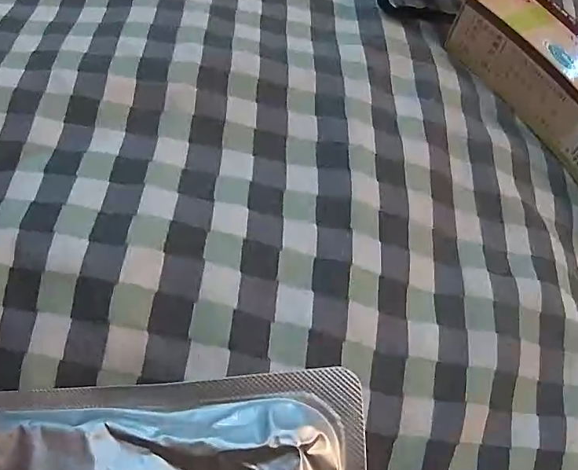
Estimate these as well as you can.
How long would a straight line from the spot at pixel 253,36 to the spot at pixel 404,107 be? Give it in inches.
They're about 2.0 inches apart.
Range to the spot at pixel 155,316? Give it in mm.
96 millimeters or so.
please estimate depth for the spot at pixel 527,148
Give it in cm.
The spot at pixel 527,148 sits about 15.4 centimeters away.
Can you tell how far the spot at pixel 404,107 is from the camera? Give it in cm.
Its depth is about 14.7 centimeters.
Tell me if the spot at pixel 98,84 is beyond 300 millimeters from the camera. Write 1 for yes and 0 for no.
0
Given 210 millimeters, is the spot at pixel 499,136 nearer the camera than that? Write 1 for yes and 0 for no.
1
